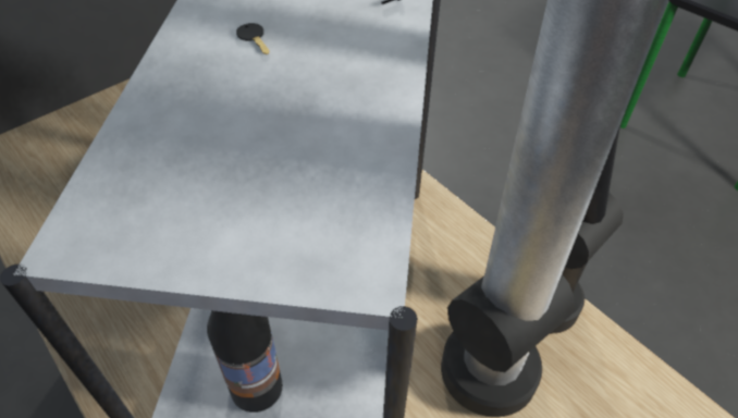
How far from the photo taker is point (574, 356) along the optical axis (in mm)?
737

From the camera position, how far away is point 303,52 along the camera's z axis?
1.869 feet

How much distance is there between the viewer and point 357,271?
0.406 m

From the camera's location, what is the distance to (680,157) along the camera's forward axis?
190.3 centimetres

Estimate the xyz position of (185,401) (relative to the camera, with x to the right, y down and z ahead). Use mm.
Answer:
(-207, 216, 673)

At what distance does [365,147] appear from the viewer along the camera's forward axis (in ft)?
1.592

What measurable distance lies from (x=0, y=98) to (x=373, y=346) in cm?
72.7

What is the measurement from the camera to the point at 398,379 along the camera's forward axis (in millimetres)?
428

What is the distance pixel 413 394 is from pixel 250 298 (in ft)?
1.216

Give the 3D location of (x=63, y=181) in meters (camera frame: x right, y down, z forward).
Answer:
(-0.471, -0.043, 0.920)

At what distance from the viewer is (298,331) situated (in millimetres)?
734

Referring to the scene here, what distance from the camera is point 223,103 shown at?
1.706 feet

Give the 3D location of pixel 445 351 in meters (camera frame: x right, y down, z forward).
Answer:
(0.088, 0.163, 0.702)

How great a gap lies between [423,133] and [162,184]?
1.394 ft

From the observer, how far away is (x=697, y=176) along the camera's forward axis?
1.848m
